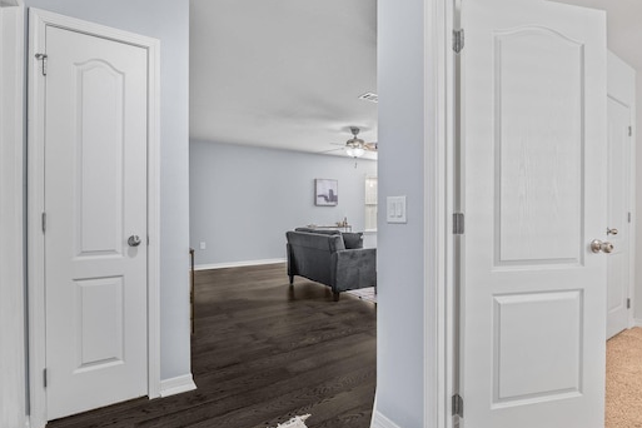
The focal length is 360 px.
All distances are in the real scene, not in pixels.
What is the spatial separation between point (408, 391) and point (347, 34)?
2.52 metres

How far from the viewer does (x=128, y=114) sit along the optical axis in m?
2.11

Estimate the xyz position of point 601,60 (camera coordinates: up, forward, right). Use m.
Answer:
(0.75, 1.64, 1.37)

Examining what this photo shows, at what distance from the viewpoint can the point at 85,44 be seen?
199 cm

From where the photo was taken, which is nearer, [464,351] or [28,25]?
[464,351]

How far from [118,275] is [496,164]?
2.11 m

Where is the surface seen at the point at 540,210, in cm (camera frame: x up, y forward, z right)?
(2, 159, 101)

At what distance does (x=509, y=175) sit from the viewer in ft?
5.15

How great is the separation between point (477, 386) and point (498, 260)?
0.56 meters

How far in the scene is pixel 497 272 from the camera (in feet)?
5.14

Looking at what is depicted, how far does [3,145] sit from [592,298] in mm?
2886

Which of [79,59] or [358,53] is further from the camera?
[358,53]

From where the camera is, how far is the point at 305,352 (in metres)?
2.90

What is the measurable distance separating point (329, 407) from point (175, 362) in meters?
1.00

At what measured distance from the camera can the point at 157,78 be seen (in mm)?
2176

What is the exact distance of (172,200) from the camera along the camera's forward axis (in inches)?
90.0

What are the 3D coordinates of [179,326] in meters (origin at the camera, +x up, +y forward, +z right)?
(-0.71, 2.33, -0.89)

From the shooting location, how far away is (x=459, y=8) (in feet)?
5.00

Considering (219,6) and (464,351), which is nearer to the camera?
(464,351)

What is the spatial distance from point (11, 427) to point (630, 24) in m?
4.50

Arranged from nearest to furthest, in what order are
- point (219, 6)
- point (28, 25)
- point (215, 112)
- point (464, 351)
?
point (464, 351)
point (28, 25)
point (219, 6)
point (215, 112)

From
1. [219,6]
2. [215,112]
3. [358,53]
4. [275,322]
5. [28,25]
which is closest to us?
[28,25]

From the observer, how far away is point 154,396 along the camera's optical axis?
2202 millimetres
